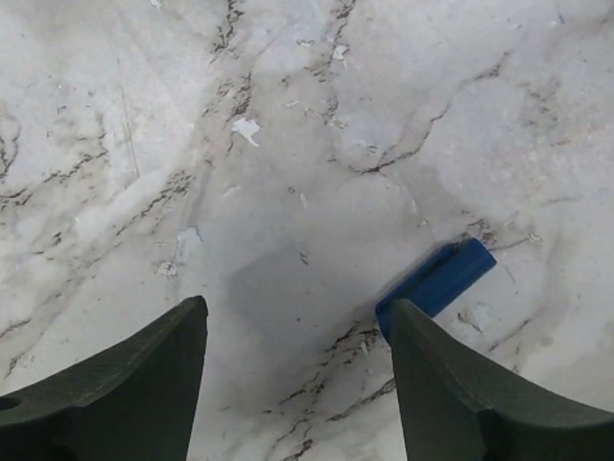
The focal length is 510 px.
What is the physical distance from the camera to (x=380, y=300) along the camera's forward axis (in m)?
0.165

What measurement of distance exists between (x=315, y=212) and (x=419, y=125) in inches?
1.61

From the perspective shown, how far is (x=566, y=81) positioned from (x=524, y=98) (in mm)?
13

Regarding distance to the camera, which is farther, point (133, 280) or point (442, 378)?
point (133, 280)

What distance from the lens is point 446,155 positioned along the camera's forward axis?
0.153 m

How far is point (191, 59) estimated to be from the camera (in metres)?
0.151

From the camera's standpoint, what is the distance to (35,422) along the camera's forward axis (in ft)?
0.204

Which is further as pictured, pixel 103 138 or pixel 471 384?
pixel 103 138

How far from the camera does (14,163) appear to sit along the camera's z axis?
16.2 centimetres

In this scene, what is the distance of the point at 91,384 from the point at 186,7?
0.110m

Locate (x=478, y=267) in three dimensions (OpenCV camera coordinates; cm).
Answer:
(5.3, 1.1, 15.5)

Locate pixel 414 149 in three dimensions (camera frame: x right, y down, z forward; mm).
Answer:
(32, -24, 153)

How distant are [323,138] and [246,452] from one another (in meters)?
0.114

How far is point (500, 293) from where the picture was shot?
0.531 feet

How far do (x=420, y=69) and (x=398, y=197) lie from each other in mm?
38

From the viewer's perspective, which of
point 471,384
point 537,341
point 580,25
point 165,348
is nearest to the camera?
point 471,384

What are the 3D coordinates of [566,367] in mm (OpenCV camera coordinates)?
(87, 46, 166)

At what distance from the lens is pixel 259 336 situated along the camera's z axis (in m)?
0.170

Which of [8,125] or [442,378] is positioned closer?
[442,378]

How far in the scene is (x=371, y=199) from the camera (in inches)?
6.20

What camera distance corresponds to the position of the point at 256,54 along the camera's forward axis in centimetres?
15.0

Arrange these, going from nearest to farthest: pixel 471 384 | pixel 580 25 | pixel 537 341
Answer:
pixel 471 384, pixel 580 25, pixel 537 341

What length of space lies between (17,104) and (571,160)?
0.169 m
